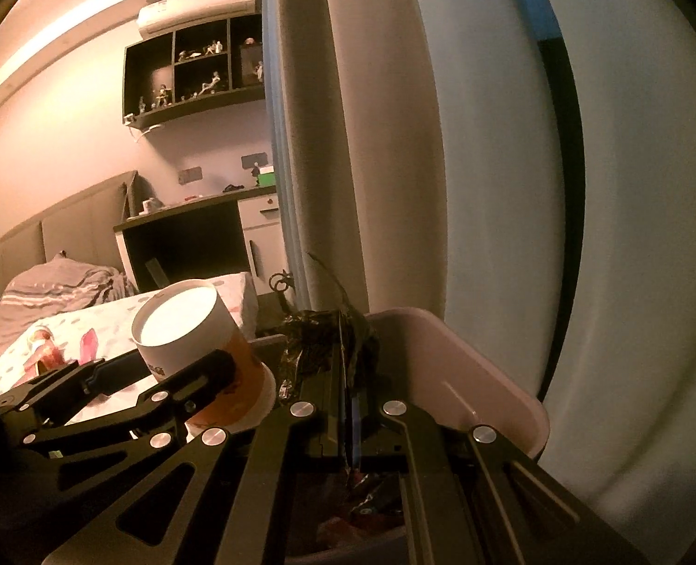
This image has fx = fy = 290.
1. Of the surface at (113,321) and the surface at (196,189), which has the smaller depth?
The surface at (113,321).
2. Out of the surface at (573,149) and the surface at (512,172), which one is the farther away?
The surface at (512,172).
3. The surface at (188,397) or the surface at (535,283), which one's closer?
The surface at (188,397).
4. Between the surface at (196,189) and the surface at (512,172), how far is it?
196.7 cm.
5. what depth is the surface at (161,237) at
141.7 cm.
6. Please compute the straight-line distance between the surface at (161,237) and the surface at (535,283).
177.0 cm.
